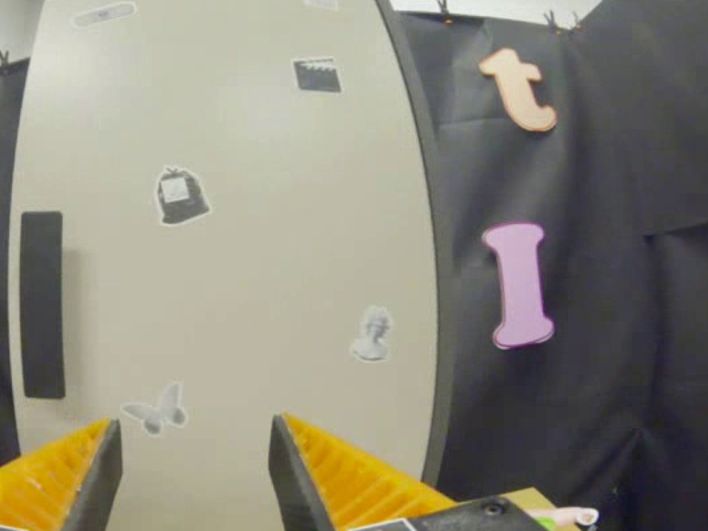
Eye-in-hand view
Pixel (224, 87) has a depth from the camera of 35 centimeters.
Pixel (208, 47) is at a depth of 35 centimeters.
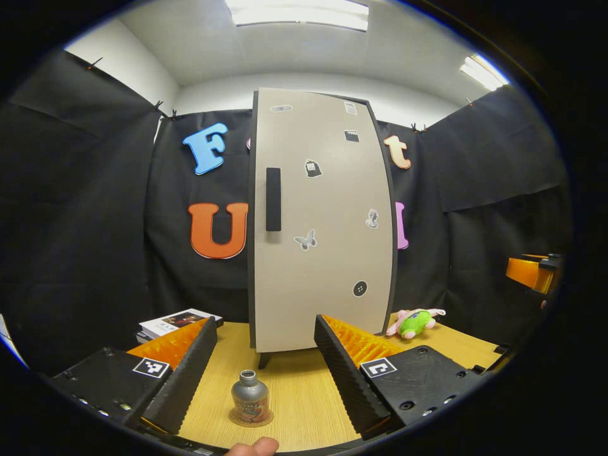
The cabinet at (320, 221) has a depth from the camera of 45 centimeters.
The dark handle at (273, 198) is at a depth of 41 centimeters.
